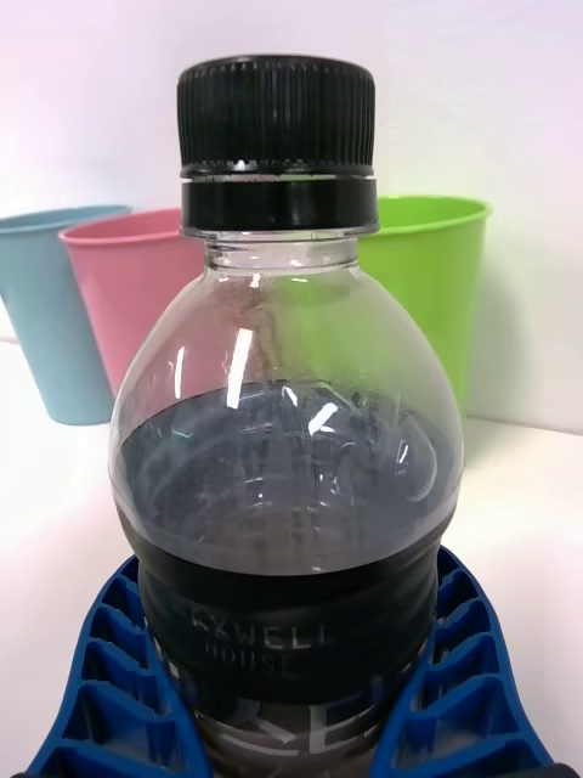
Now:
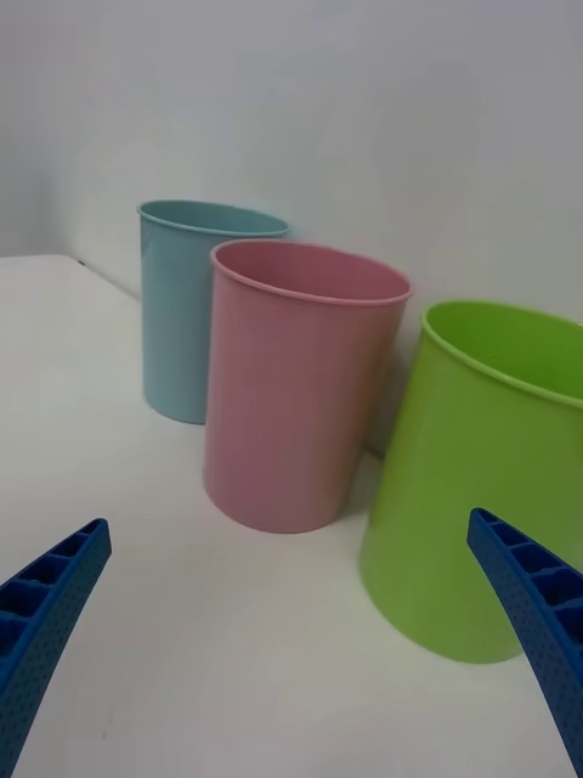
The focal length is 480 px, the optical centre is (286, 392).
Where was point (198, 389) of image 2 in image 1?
[98, 384]
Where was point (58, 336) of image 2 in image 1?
out of view
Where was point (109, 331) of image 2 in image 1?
out of view
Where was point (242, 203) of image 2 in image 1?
[81, 204]
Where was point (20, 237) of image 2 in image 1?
out of view
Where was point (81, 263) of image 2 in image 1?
out of view
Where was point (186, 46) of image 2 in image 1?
out of view
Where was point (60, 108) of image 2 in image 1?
out of view
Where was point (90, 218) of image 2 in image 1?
out of view
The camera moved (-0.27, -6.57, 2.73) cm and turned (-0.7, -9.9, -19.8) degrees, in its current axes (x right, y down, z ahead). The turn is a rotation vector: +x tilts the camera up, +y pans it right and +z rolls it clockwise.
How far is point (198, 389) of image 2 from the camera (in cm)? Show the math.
Same point in image 1: (98, 384)
Lens distortion: small
Without the rotation = (98, 384) rotated by (0.7, 9.9, 19.8) degrees = (201, 332)
Parallax in y = 332 - 389 = -57 px
Pixels from centre = 332 - 392 = -60 px
Depth = (focal length * move down - pixels from centre * move ahead) / parallax = (480 * (-6.57) - (-60) * 2.73) / (-57) = (-3153.6 - (-163.8)) / (-57) = -2989.8 / (-57) = 52.5 cm
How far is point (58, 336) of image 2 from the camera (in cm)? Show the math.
Same point in image 1: out of view, so can't triangulate
Depth: about 69.4 cm
